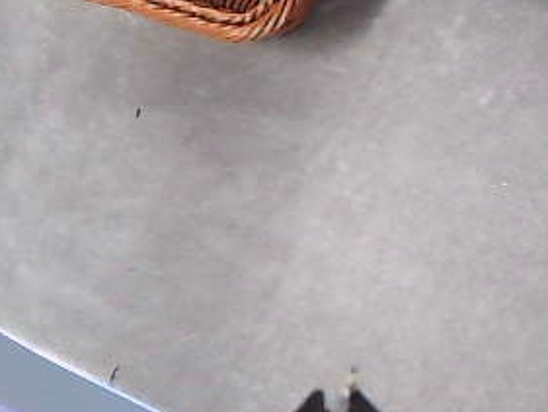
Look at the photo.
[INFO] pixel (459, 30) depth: 46.1 cm
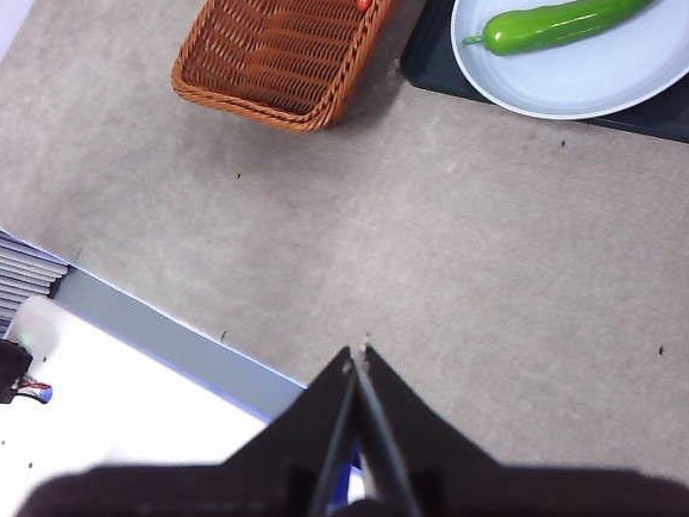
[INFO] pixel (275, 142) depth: 52.6 cm
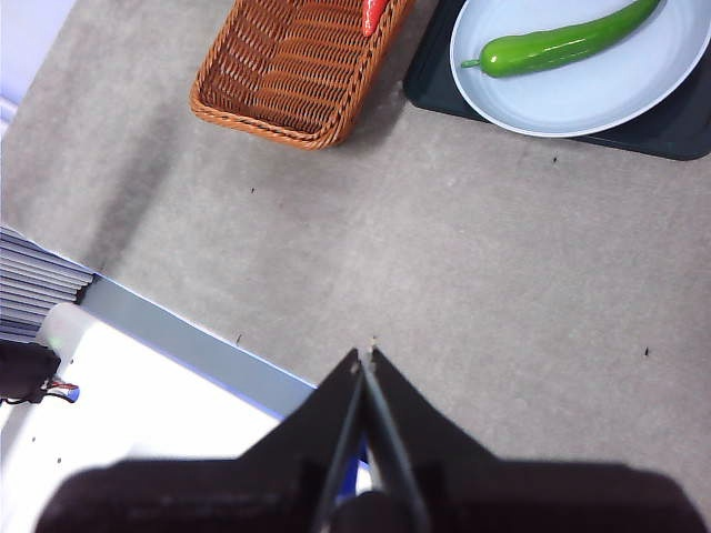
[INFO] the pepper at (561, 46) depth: 40.6 cm
